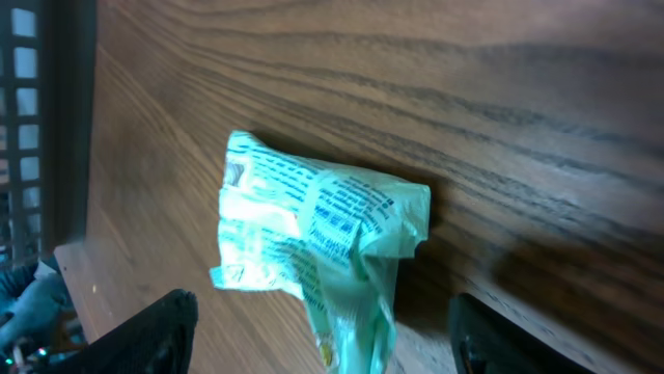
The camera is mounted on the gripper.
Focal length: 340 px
1. With a tolerance of 0.05 metres, is the gripper pointed at the pale green packet at [324, 221]?
A: Yes
B: No
A
2. Along the approach direction, how far is the pale green packet at [324, 221] past the fingertips?
0.012 metres.
